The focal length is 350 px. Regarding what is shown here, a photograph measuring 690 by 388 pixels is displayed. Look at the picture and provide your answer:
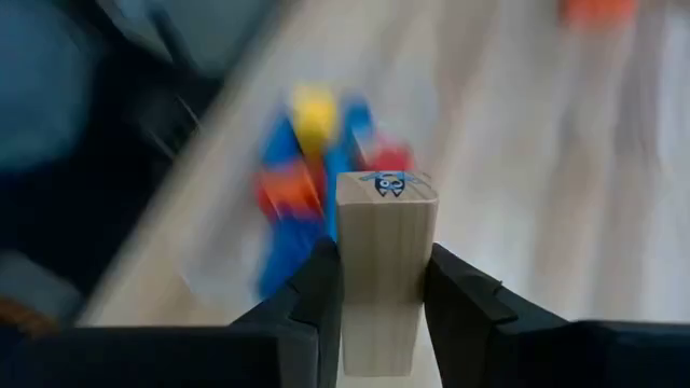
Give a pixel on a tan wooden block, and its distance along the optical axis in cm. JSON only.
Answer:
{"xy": [385, 268], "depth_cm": 9.2}

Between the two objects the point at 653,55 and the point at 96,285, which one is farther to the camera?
the point at 653,55

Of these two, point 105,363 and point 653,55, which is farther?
point 653,55

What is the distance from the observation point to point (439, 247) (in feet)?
0.327

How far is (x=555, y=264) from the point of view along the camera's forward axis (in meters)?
0.271

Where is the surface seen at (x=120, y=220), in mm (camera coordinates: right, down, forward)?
(-211, 21, 320)

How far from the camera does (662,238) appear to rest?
0.891 feet

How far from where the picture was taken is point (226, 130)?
0.345 m

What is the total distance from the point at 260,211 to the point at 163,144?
105 mm

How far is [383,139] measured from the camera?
0.326 meters

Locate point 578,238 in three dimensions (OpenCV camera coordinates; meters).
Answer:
(0.182, 0.033, 0.277)

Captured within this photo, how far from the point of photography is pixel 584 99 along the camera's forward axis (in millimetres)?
324

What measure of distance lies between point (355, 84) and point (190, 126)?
0.166 meters

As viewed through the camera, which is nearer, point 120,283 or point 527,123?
point 120,283

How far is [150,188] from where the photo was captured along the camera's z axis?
0.328 metres

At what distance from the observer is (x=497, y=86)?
33.8cm

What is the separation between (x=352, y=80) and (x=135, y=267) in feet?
0.870

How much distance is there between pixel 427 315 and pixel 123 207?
328mm
